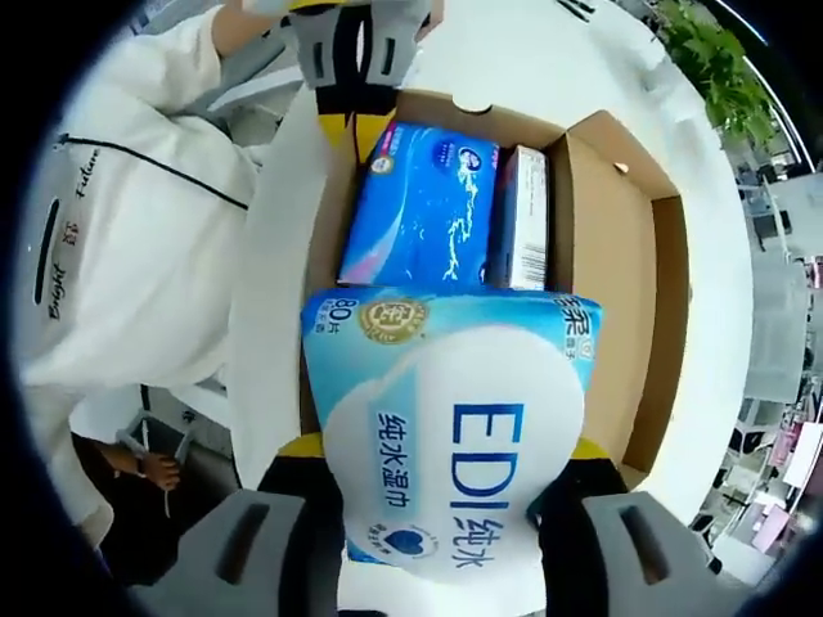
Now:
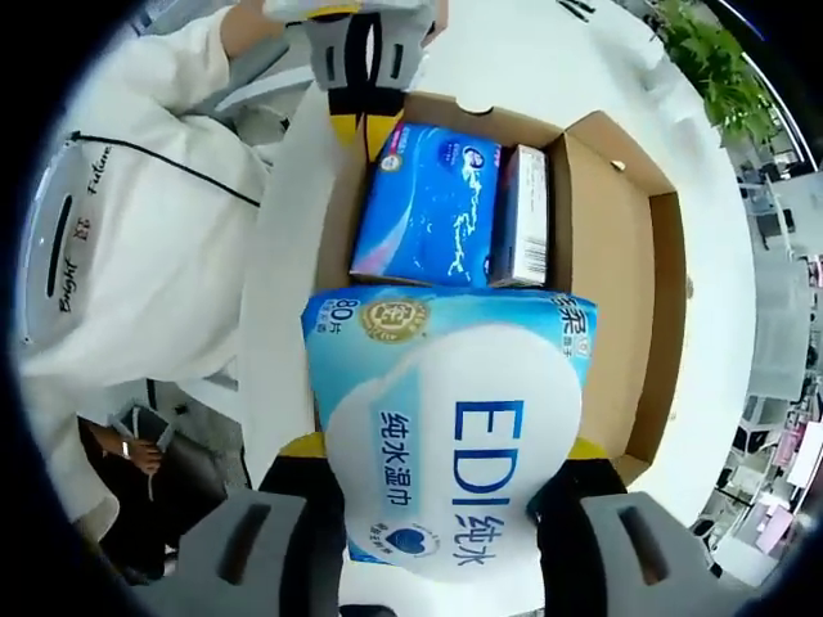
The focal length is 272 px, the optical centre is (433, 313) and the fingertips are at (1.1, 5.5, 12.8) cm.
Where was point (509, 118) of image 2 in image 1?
[509, 118]
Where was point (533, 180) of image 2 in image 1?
[532, 183]
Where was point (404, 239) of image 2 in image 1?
[395, 247]
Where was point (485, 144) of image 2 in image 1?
[482, 145]
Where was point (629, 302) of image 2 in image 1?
[630, 308]
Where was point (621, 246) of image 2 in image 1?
[623, 251]
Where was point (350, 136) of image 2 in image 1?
[339, 137]
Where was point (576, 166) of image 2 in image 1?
[578, 167]
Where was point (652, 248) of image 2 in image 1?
[654, 252]
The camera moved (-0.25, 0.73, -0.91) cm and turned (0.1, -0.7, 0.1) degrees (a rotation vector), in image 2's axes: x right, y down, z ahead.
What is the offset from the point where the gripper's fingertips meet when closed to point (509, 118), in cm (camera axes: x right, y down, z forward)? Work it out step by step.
In image 1: (509, 118)
Lens distortion: too large to triangulate
Depth by eye ≈ 16.3 cm
Right of the camera ≈ 5.8 cm
Down from the camera ≈ -15.0 cm
Offset = (right, down, depth) − fingertips = (5.8, -15.0, 16.3) − (1.1, 5.5, 12.8) = (4.7, -20.5, 3.5) cm
Between the fingers? no
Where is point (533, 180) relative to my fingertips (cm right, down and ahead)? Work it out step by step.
In image 1: (532, 183)
Lens distortion: too large to triangulate
Depth by eye ≈ 18.4 cm
Right of the camera ≈ 7.8 cm
Down from the camera ≈ -10.4 cm
Offset = (right, down, depth) − fingertips = (7.8, -10.4, 18.4) − (1.1, 5.5, 12.8) = (6.7, -15.9, 5.6) cm
Between the fingers? no
